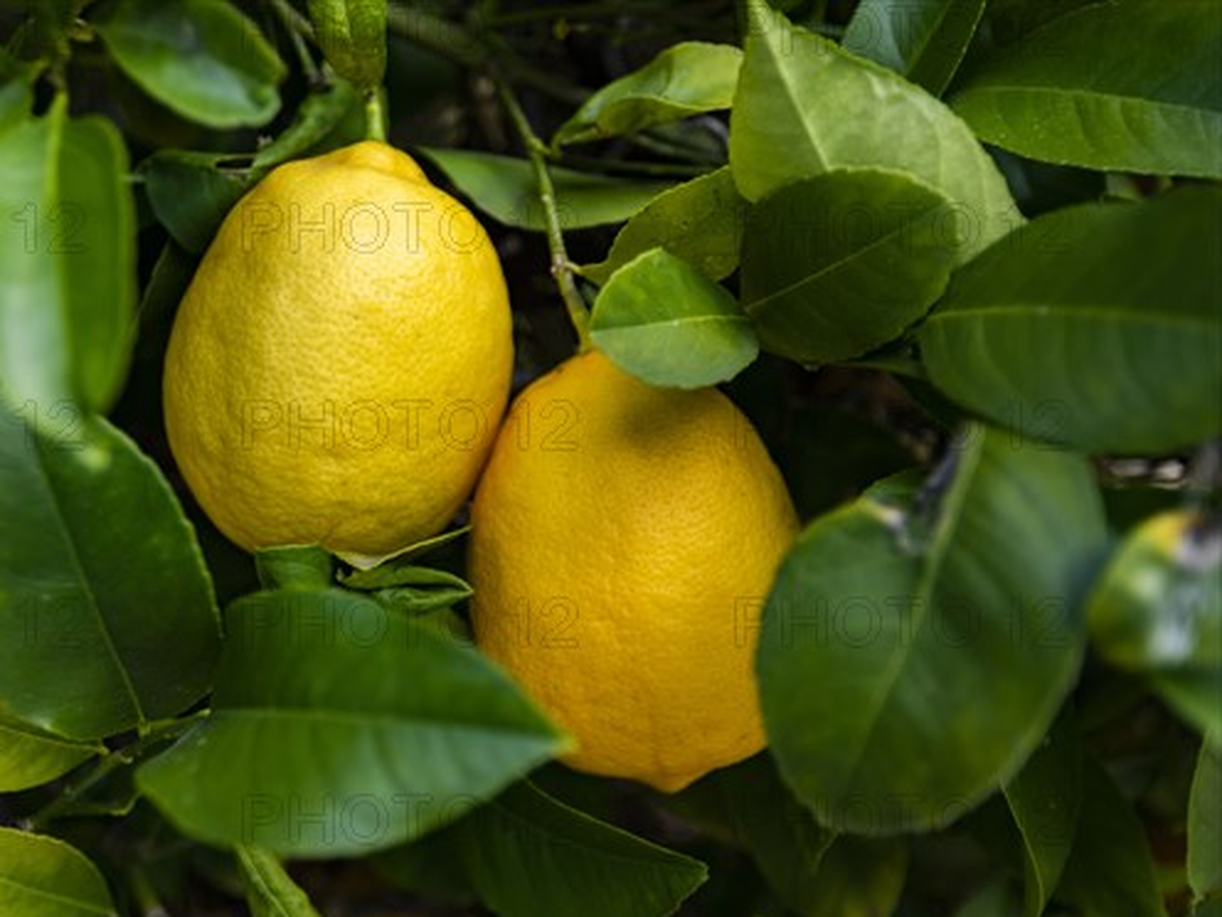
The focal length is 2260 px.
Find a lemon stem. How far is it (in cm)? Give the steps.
Location: (550, 218)
Edges: (506, 82), (587, 348)
Span in pixels = √((587 - 506)² + (348 - 82)²) = 278 px
Actual span ≈ 5.5 cm
Distance = focal length × actual span / span in pixels = 2260 × 5.5 / 278 = 44.7 cm
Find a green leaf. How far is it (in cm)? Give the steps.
Location: (341, 728)
Edges: (139, 772), (533, 708)
Span in pixels = √((533 - 139)² + (772 - 708)²) = 399 px
Actual span ≈ 6.3 cm
Distance = focal length × actual span / span in pixels = 2260 × 6.3 / 399 = 35.7 cm
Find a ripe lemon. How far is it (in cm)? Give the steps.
Location: (631, 570)
Edges: (592, 353), (666, 787)
Span in pixels = √((666 - 592)² + (787 - 353)²) = 440 px
Actual span ≈ 8.0 cm
Distance = focal length × actual span / span in pixels = 2260 × 8.0 / 440 = 41.1 cm
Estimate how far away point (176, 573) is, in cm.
38.8
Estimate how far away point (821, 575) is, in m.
0.359
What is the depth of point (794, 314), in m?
0.407
